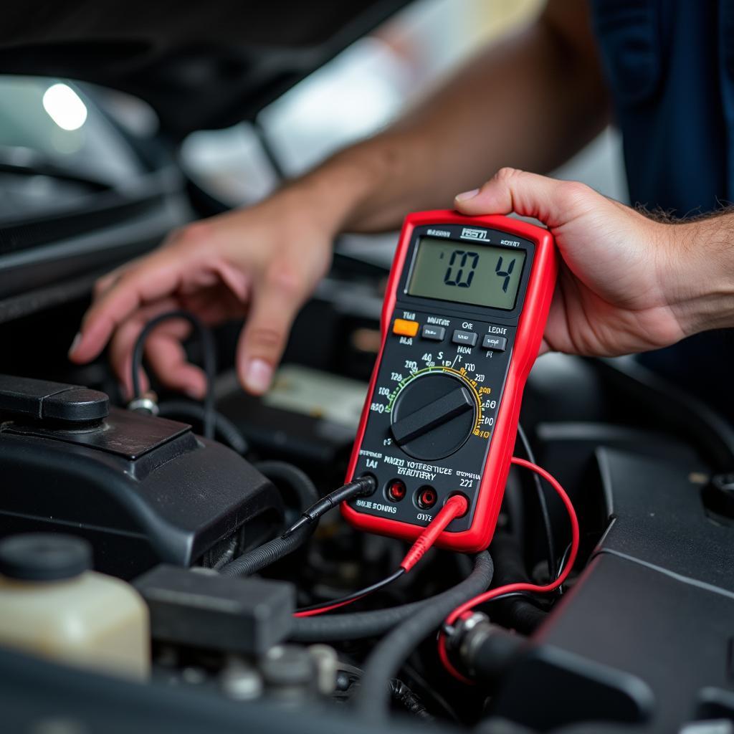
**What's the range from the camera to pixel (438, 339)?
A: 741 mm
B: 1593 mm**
A

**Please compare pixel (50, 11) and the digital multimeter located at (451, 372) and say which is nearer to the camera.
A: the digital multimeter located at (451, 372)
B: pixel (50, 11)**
A

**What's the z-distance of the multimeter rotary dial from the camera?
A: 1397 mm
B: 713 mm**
B

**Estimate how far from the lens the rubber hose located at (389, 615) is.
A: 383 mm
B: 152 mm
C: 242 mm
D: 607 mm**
D

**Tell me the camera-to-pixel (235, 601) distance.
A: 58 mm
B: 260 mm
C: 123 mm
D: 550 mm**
D

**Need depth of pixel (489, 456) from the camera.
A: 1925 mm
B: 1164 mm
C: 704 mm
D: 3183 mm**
C

